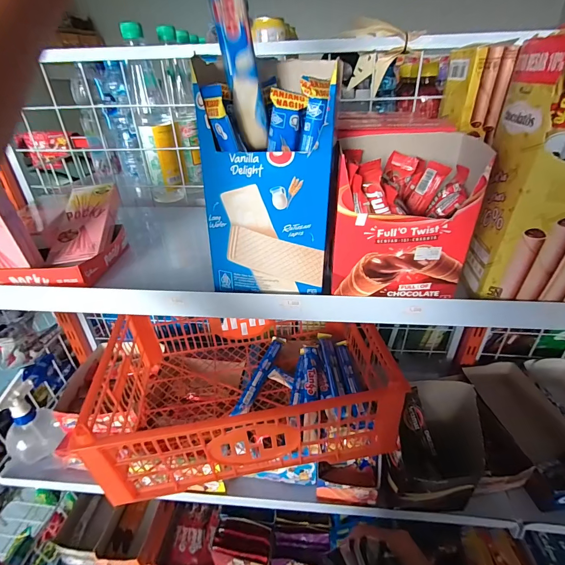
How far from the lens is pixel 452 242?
0.274m

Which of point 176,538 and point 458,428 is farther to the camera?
point 176,538

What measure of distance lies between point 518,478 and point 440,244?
47.8cm

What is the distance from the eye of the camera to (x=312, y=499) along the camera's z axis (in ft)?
1.775

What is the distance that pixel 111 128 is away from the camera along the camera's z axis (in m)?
0.711

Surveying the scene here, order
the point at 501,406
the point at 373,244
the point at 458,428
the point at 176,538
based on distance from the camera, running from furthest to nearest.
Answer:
the point at 176,538 → the point at 501,406 → the point at 458,428 → the point at 373,244

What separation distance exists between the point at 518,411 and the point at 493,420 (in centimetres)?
13.7

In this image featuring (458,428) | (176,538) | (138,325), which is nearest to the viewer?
(458,428)

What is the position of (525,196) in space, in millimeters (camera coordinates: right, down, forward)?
(188, -67, 257)

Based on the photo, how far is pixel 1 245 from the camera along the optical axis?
1.071 ft

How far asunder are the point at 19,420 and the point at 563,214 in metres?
0.785

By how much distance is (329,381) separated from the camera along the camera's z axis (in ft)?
1.801

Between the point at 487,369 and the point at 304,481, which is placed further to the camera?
the point at 487,369

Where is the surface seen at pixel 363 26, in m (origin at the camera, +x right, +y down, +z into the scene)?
(0.111, -0.349, 0.452)

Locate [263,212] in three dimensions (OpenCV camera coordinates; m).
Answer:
(-0.016, -0.060, 0.280)

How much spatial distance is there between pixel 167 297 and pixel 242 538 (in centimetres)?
66.6

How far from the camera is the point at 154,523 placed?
0.794 m

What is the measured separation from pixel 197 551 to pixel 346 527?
368 millimetres

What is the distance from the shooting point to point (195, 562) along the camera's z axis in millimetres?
776

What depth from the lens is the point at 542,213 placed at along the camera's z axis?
255 mm

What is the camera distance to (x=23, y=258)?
1.107 ft

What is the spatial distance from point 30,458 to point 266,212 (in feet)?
2.134

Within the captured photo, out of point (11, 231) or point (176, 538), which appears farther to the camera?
point (176, 538)
